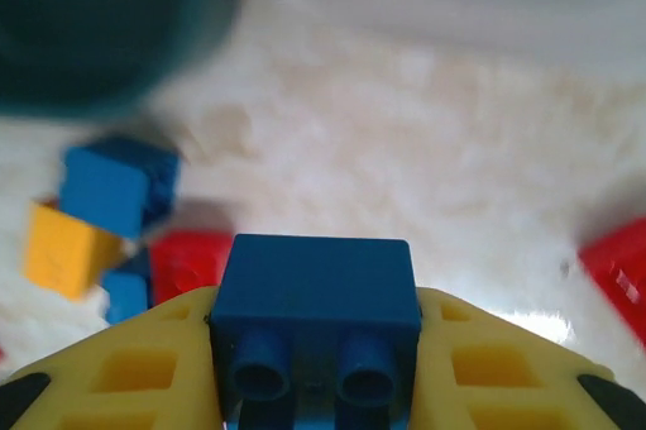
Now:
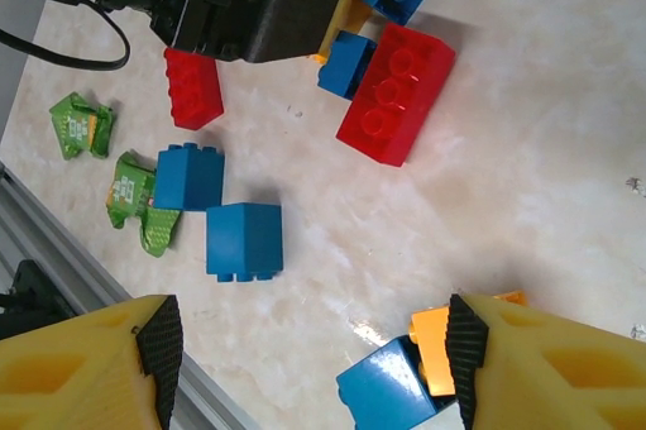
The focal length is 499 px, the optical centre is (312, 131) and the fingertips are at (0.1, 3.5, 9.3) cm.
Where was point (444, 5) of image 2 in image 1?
[202, 184]
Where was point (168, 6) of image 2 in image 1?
out of view
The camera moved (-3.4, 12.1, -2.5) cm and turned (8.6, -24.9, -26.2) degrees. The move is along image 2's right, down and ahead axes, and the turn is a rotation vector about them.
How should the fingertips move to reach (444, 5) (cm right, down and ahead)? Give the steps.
In image 1: (202, 184)
Lens distortion: small
Corrected for the turn = (202, 184) rotated by (-8.6, 24.9, 26.2) degrees = (385, 254)
Disparity in y = 254 − 5 = 249 px
Pixels from centre = 254 − 131 = 123 px
Depth = (focal length × move down − pixels from centre × move ahead) ÷ disparity = (499 × 12.1 − 123 × (-2.5)) ÷ 249 = (6037.9 − (-307.5)) ÷ 249 = 6345.4 ÷ 249 = 25.5 cm
Right of the camera = (x − centre x) × depth ÷ focal length = (444 − 312) × 25.5 ÷ 499 = 6.7 cm
Down from the camera = (y − centre y) × depth ÷ focal length = (5 − 131) × 25.5 ÷ 499 = -6.4 cm
From the fingertips = (right, down, depth) − fingertips = (6.7, -6.4, 25.5) − (0.1, 3.5, 9.3) = (6.6, -9.9, 16.2) cm
Between the fingers? no
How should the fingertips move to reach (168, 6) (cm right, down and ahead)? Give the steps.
In image 1: out of view, so can't triangulate
Depth ≈ 20.2 cm
Right of the camera = (x − centre x) × depth ÷ focal length = (168 − 312) × 20.2 ÷ 499 = -5.8 cm
Down from the camera = (y − centre y) × depth ÷ focal length = (6 − 131) × 20.2 ÷ 499 = -5.1 cm
From the fingertips = (right, down, depth) − fingertips = (-5.8, -5.1, 20.2) − (0.1, 3.5, 9.3) = (-5.9, -8.6, 10.9) cm
Between the fingers? no
